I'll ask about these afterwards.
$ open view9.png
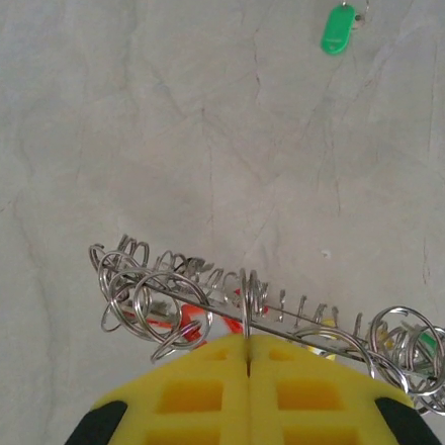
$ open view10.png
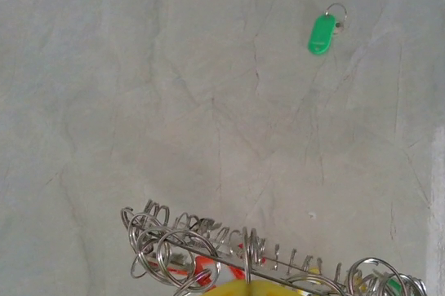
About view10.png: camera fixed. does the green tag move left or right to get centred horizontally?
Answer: Left.
